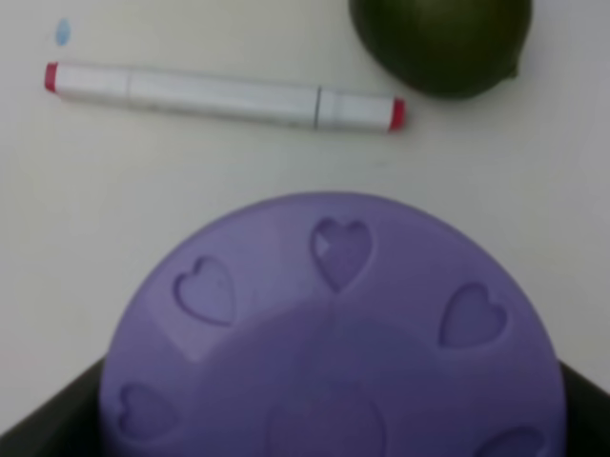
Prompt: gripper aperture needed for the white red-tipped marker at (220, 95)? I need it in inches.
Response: 0.6

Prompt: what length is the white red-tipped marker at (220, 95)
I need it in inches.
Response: 6.0

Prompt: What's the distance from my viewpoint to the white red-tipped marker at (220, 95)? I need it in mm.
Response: 243

